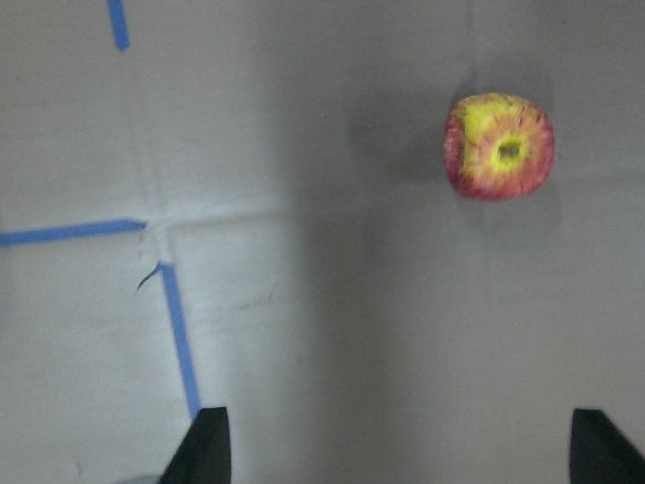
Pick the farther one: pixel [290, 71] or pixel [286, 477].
pixel [286, 477]
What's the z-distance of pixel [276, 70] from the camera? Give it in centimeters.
40
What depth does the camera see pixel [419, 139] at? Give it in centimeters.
40
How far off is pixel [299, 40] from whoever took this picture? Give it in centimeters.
40
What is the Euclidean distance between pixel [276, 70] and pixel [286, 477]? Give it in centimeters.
32
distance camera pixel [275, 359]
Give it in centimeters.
44
